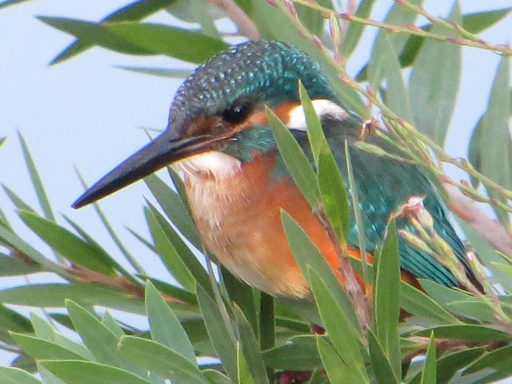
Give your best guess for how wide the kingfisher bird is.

5.8cm

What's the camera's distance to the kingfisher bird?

36.5cm

